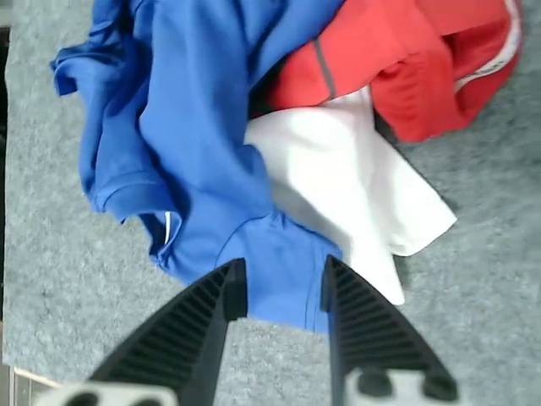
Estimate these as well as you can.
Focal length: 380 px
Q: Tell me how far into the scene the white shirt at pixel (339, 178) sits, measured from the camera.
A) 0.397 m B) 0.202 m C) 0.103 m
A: B)
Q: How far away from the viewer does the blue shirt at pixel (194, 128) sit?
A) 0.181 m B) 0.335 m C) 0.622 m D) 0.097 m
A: A)
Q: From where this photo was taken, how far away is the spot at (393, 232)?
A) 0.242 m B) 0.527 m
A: A)
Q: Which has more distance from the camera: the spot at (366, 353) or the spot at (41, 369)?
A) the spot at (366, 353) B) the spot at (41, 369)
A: B)
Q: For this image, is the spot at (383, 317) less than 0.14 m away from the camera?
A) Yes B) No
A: A)
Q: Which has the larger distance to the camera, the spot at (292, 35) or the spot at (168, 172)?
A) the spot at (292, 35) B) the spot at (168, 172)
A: B)
